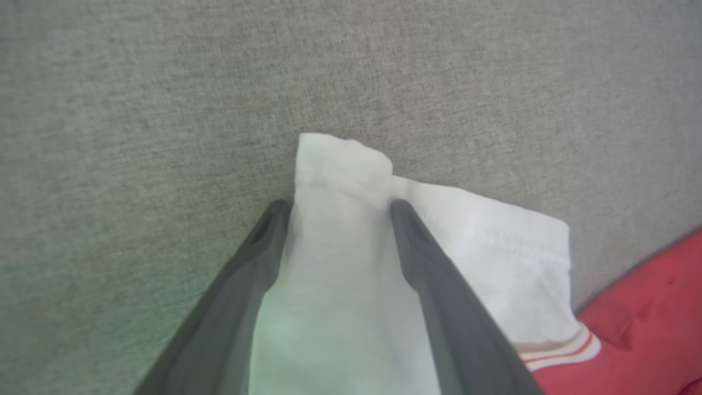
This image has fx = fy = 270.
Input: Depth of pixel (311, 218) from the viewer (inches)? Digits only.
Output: 3.9
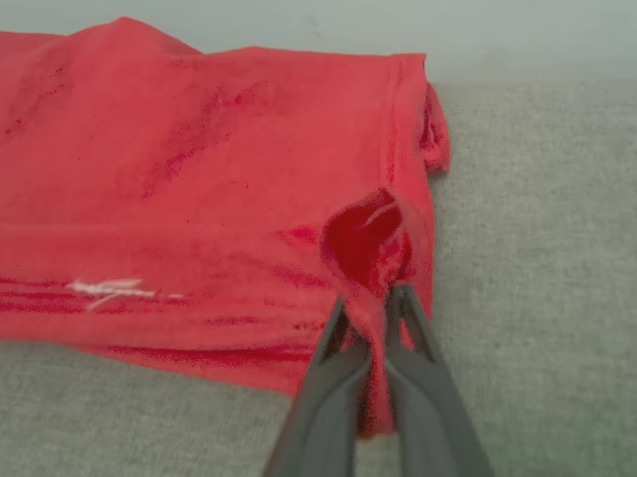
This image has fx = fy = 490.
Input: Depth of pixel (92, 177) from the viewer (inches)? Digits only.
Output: 8.0
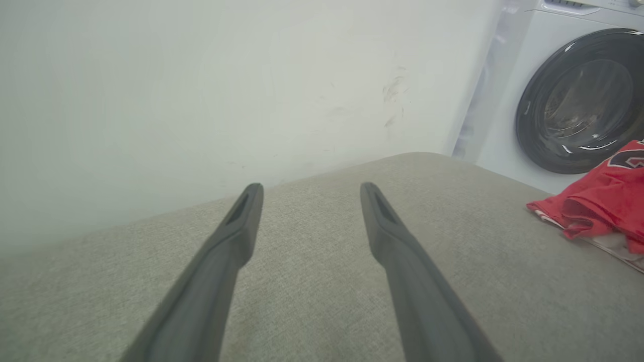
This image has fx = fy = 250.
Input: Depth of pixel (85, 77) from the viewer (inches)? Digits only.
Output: 11.5
